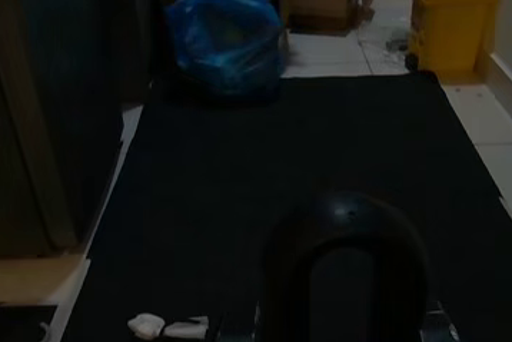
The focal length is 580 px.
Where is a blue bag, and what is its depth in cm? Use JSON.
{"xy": [239, 63], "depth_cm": 159.0}
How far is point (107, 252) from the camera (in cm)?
114.9
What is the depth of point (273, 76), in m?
1.66
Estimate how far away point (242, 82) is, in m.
1.61
